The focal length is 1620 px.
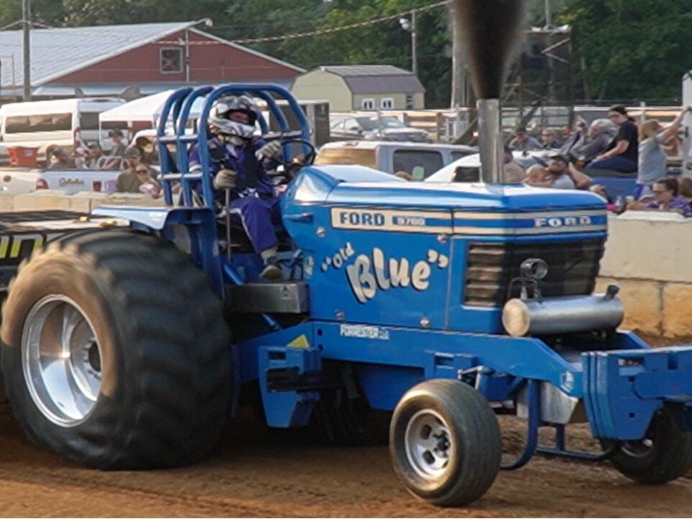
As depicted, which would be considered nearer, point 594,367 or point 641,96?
point 594,367

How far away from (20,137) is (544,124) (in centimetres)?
1725

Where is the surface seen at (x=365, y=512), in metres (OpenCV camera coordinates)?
(0.08, 1.11, 7.09)

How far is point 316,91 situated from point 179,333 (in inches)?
2007

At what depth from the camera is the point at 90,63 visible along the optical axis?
216 ft

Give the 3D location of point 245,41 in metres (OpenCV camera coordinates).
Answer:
(-4.51, -9.78, 72.84)

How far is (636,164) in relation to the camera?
18554mm

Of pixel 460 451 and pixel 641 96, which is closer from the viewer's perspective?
pixel 460 451

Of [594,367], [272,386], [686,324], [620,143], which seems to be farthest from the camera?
[620,143]

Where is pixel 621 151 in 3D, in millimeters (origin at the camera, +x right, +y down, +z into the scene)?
(3150, -1232, 18435)

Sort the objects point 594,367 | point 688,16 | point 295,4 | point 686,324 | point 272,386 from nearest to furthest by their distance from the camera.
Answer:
1. point 594,367
2. point 272,386
3. point 686,324
4. point 688,16
5. point 295,4

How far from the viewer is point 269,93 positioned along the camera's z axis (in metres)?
8.91

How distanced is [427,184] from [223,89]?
128cm

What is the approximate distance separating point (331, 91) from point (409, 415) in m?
51.8

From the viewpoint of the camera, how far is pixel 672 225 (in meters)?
13.0

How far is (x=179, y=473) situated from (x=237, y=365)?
2.28ft

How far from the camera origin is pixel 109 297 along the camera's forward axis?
7.90 meters

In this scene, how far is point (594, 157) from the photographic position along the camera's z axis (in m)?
19.0

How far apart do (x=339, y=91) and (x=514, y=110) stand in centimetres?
2927

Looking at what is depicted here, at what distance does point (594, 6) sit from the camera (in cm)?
5083

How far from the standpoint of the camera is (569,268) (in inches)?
297

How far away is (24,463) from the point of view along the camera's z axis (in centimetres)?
841
